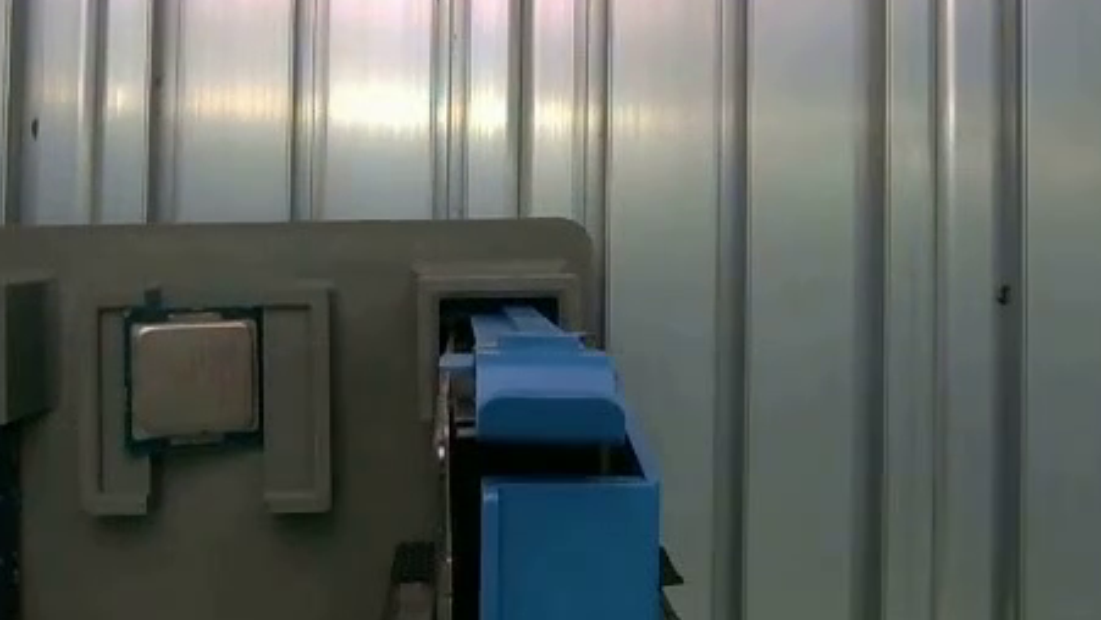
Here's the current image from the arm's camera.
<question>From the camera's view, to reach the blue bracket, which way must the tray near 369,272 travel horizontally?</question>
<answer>right</answer>
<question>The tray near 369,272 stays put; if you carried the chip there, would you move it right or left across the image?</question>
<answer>right</answer>
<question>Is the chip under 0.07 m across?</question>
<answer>yes</answer>
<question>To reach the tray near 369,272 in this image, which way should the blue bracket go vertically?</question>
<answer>up</answer>
